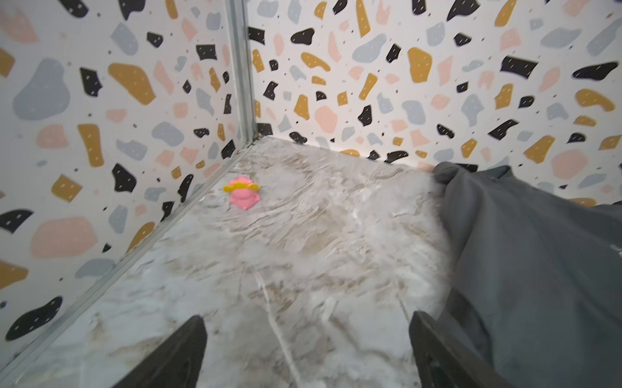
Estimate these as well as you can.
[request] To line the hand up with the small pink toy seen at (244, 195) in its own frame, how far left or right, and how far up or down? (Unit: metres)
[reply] It's 0.093 metres left and 0.052 metres down in the gripper's frame.
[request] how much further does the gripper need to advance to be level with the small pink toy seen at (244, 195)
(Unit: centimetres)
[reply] I'd say 24.7 centimetres.
